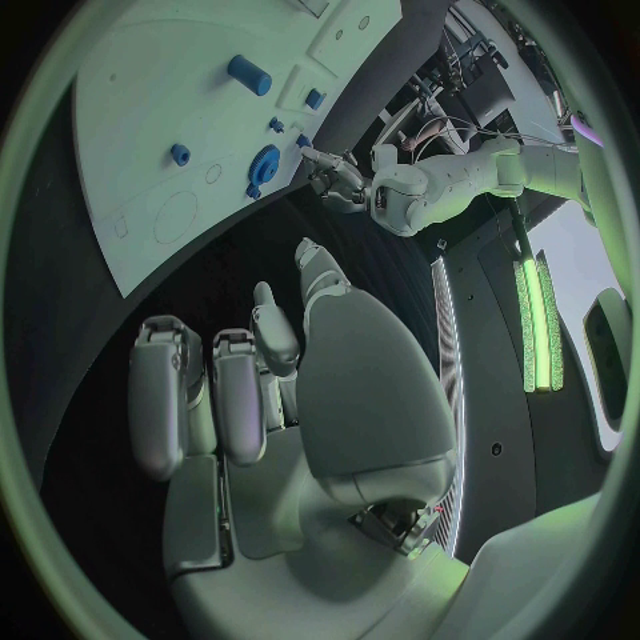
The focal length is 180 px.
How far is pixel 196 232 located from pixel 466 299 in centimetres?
221.9

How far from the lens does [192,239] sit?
0.218m

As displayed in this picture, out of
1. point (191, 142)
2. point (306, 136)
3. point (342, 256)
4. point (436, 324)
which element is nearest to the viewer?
point (191, 142)

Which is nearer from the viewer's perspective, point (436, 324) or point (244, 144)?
point (244, 144)

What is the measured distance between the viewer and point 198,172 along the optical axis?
149 millimetres

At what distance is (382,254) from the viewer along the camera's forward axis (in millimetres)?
1283

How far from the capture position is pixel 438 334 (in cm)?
157.9

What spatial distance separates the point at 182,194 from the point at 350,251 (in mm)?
926

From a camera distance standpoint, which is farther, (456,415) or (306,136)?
(456,415)

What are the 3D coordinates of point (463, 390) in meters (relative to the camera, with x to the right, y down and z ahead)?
(1.150, 0.443, 1.074)

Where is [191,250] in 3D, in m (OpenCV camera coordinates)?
(-0.200, -0.089, 0.241)

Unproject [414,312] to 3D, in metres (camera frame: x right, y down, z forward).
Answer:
(0.792, -0.040, 1.316)

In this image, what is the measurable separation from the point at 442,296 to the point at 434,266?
0.705 m

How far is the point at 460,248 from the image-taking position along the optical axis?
2038 millimetres

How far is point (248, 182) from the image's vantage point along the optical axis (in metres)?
0.252

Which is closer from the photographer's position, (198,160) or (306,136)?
(198,160)

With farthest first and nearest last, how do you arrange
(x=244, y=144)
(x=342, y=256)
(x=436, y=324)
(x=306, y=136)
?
(x=436, y=324) > (x=342, y=256) > (x=306, y=136) > (x=244, y=144)

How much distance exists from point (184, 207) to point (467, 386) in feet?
5.546

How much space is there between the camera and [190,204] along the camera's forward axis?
0.563 feet

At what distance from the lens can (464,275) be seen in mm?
1723

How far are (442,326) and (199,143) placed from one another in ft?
6.838

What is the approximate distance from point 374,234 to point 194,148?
1.396 meters

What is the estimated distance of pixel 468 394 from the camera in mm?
1018
